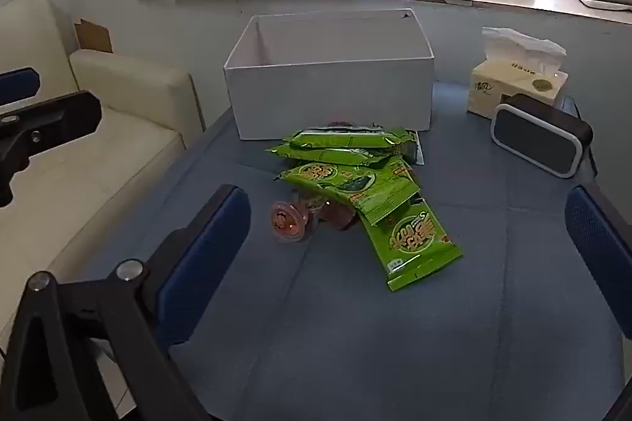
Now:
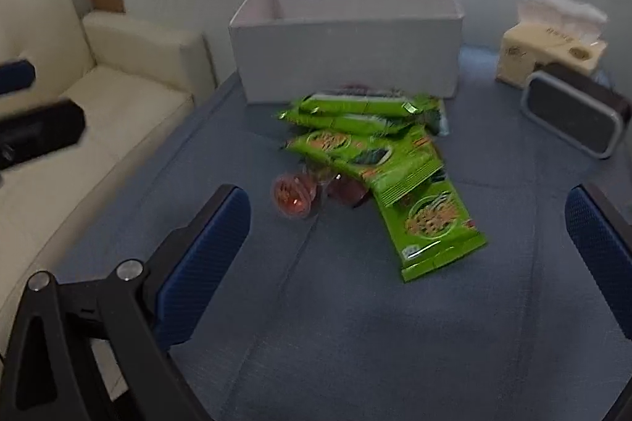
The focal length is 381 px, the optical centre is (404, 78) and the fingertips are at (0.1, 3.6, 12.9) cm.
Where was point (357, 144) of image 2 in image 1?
[343, 173]
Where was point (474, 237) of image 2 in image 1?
[450, 251]
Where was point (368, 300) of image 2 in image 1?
[361, 309]
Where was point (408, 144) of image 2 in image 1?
[389, 172]
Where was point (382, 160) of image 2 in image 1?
[366, 186]
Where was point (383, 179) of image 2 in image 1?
[368, 202]
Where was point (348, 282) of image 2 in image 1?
[341, 294]
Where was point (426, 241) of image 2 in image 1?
[408, 255]
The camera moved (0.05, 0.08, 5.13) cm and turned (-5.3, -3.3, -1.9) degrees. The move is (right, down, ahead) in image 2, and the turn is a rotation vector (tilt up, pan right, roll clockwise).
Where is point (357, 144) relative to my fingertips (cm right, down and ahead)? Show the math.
Match in image 1: (343, 173)
Lens distortion: too large to triangulate
Depth ≈ 36.3 cm
Right of the camera ≈ -4.6 cm
Down from the camera ≈ 6.4 cm
Offset = (right, down, depth) - fingertips = (-4.6, 6.4, 36.3) - (0.1, 3.6, 12.9) = (-4.7, 2.8, 23.4) cm
Would closing now pinch that exact spot? no
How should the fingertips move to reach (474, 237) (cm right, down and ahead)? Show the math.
Match in image 1: (450, 251)
Lens distortion: too large to triangulate
Depth ≈ 31.1 cm
Right of the camera ≈ 6.1 cm
Down from the camera ≈ 14.1 cm
Offset = (right, down, depth) - fingertips = (6.1, 14.1, 31.1) - (0.1, 3.6, 12.9) = (6.0, 10.5, 18.2) cm
Would closing now pinch that exact spot? no
